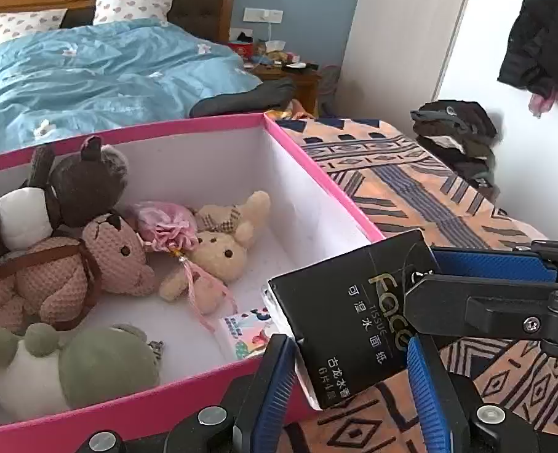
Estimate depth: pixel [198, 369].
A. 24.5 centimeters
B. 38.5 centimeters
A
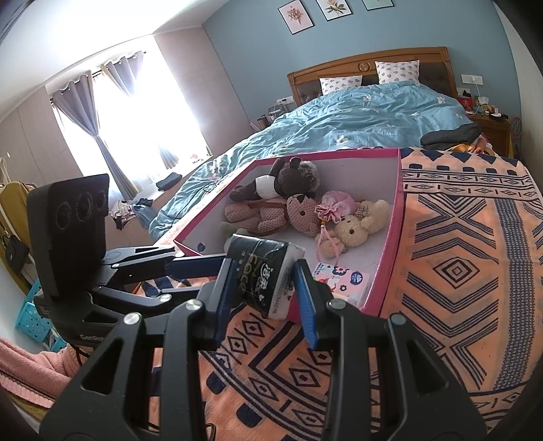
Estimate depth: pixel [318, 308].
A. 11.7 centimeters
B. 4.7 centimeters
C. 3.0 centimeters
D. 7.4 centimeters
D
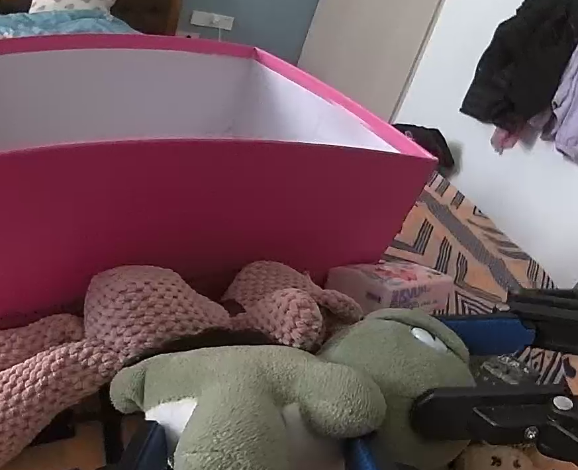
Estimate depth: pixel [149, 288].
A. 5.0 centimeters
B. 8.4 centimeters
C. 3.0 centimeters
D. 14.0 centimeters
D
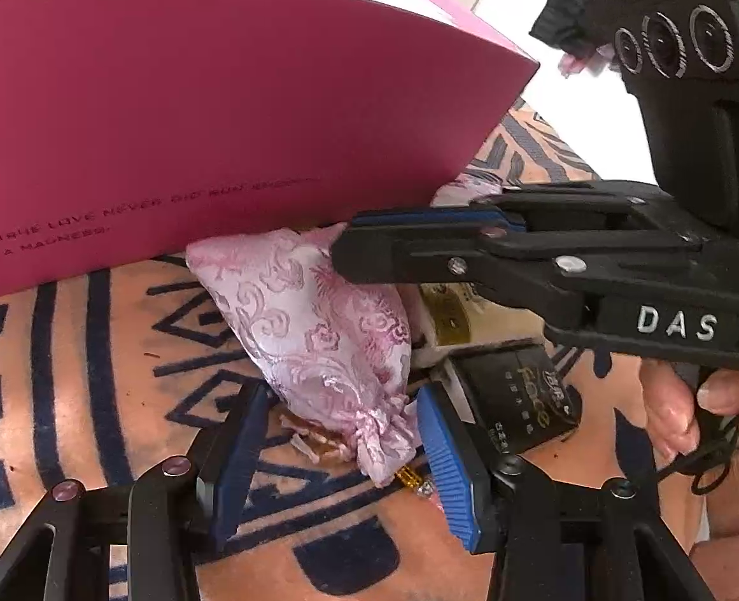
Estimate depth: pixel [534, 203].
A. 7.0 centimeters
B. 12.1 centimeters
B
